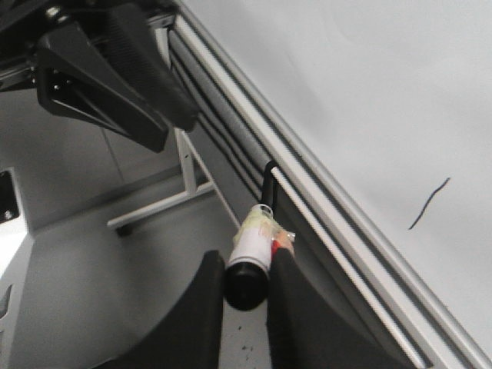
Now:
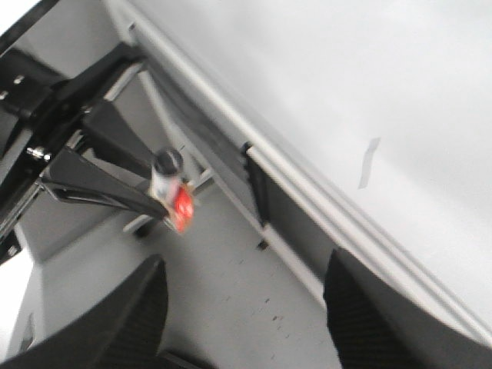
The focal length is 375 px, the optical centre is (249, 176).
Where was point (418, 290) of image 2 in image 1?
[439, 352]
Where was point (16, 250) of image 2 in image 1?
[13, 214]
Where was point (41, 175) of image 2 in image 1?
moved
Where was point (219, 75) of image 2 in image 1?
[268, 85]
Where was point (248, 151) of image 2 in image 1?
[272, 171]
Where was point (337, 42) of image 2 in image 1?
[440, 70]
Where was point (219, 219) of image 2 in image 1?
[206, 235]
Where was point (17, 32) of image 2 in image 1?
moved
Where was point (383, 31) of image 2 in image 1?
out of view
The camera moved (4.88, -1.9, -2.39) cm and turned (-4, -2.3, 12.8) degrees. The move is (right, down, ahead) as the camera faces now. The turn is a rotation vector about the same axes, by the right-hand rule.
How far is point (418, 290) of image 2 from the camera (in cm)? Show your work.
Same point in image 1: (439, 352)
Lens distortion: small
Corrected for the turn = (439, 352) rotated by (4, 2.3, -12.8) degrees = (485, 277)
Disparity in x = 485 - 418 = 67 px
Pixels from centre = 485 - 249 = 236 px
Depth = (focal length * move right - pixels from centre * move ahead) / disparity = (375 * 4.88 - 236 * (-2.39)) / 67 = (1830 - (-564.04)) / 67 = 2394.04 / 67 = 35.7 cm
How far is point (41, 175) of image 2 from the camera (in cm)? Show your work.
Same point in image 1: it moved, so can't triangulate
Depth ≈ 20.7 cm
